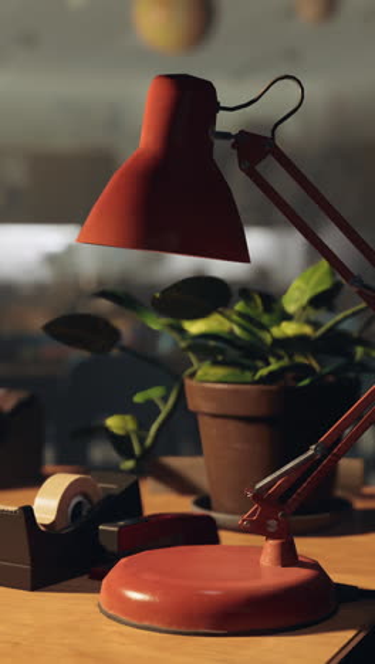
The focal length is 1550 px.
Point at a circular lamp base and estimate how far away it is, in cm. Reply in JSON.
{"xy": [216, 590], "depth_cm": 125.3}
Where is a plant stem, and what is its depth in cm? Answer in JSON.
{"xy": [166, 409], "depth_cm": 171.4}
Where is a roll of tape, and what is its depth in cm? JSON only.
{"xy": [64, 500], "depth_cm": 141.0}
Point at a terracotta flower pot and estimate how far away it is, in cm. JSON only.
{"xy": [262, 433], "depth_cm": 157.4}
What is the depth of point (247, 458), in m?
1.584
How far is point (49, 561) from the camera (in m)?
1.377
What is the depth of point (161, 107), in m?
1.309
